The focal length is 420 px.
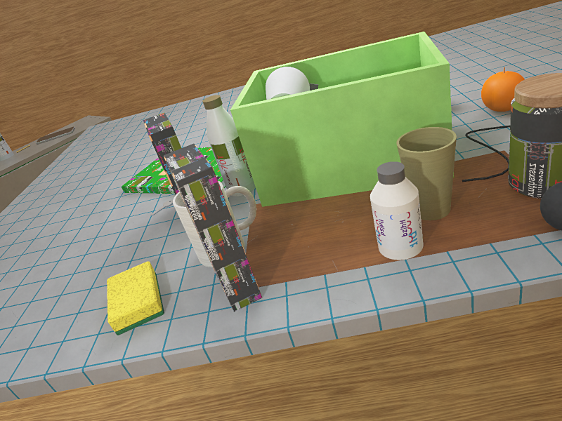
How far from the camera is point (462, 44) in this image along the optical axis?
115.7cm

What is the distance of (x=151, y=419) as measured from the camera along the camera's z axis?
1257 mm

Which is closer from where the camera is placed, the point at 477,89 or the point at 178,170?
the point at 178,170

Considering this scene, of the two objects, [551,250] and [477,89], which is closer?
[551,250]

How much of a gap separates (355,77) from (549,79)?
32.0 centimetres

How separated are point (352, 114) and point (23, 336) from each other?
21.35 inches

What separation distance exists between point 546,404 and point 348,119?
2.987 feet

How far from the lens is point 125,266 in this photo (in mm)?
649

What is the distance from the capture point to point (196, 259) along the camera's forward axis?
61.7 centimetres

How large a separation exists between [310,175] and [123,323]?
1.102 feet

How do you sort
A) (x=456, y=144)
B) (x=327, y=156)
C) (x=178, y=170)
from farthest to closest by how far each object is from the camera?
(x=456, y=144) → (x=327, y=156) → (x=178, y=170)

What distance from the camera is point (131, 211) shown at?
2.644 feet

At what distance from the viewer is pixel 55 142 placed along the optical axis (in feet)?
5.27

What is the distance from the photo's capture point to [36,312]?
606mm

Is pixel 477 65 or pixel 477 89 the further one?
pixel 477 65

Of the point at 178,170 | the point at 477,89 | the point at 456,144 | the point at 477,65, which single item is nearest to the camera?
the point at 178,170

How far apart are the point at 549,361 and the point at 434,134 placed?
35.43 inches

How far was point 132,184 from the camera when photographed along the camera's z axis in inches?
34.54

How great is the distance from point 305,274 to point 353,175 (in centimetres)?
19.2

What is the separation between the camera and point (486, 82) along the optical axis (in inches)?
29.48

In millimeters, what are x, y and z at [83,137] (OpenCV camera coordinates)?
(-630, -233, 1343)

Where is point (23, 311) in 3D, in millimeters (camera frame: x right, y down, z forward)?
(-378, 149, 616)

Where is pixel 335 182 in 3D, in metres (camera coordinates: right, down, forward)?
(0.085, -0.043, 0.652)
